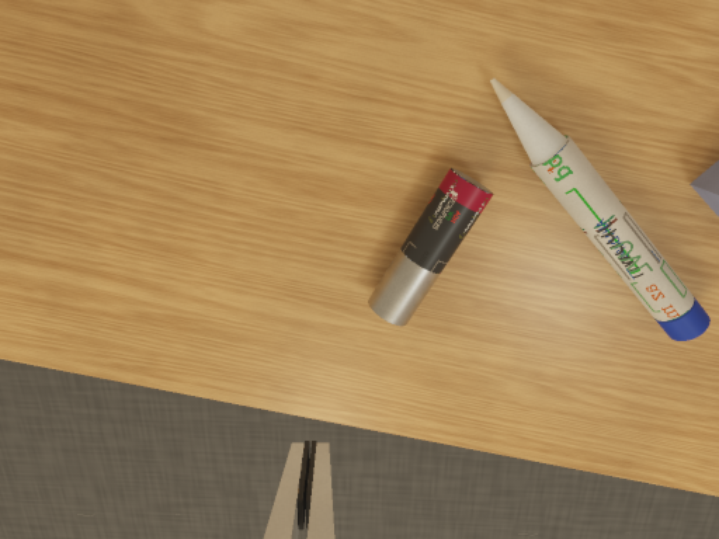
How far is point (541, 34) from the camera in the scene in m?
0.20

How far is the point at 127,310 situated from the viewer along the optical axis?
254 millimetres

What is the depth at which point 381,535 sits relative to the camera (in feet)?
0.99

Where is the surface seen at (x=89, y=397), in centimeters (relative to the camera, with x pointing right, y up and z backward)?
(-14.5, -6.9, -27.5)

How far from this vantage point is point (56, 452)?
0.29m

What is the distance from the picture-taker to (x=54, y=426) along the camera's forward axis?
283mm

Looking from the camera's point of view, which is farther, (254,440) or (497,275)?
(254,440)

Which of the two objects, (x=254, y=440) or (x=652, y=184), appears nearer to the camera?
(x=652, y=184)

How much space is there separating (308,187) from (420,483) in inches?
6.94

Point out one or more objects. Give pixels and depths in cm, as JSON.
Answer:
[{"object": "battery", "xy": [429, 247], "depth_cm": 21.3}, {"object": "marker", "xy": [605, 221], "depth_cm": 20.8}]

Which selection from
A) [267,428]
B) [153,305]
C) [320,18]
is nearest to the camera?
[320,18]

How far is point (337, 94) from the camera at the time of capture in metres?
0.21

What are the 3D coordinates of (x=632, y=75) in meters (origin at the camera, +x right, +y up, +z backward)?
(0.109, 0.078, -0.205)

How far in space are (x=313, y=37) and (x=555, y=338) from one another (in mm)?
176

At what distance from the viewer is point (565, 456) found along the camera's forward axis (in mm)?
274

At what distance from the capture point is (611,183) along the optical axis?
0.22 meters

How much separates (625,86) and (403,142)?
9.1 centimetres

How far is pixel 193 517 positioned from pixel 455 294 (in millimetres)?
207
